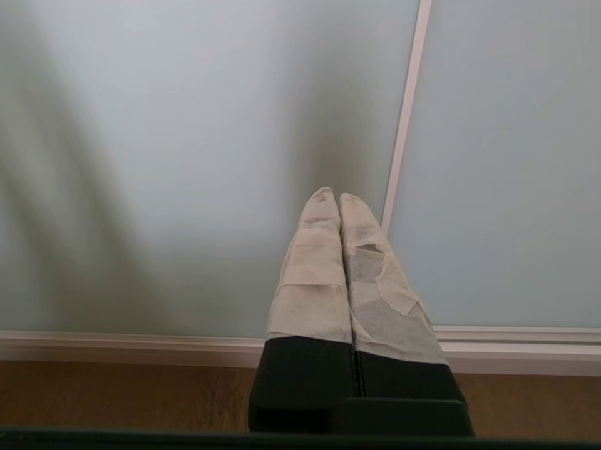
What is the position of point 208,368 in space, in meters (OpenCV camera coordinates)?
(-0.195, 0.302, 0.855)

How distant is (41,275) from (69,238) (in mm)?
119

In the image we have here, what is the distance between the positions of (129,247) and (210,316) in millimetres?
201

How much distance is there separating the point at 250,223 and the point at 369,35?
30.1 centimetres

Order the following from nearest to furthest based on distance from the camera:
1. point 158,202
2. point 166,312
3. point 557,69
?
1. point 557,69
2. point 158,202
3. point 166,312

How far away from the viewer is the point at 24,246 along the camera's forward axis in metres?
0.647

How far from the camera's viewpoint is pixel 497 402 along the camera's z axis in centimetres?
82.3

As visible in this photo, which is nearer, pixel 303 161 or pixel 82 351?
pixel 303 161

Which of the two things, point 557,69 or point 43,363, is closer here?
point 557,69

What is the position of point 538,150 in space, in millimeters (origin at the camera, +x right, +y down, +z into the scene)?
(304, -96, 520)

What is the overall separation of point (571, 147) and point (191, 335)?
2.294ft

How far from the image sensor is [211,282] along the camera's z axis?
2.261ft

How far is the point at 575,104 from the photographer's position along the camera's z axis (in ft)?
1.572

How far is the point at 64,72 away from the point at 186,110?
14.1cm

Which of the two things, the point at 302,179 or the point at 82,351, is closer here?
the point at 302,179

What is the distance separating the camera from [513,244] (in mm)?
631

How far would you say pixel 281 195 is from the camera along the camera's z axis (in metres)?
0.566

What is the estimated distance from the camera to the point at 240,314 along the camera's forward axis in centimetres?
74.6

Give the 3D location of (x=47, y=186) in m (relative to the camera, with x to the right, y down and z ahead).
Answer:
(-0.356, -0.054, 0.568)

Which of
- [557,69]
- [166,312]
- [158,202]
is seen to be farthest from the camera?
[166,312]

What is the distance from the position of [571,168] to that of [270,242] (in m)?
0.427

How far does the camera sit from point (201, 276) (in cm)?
68.0

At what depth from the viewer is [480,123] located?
49.5 centimetres
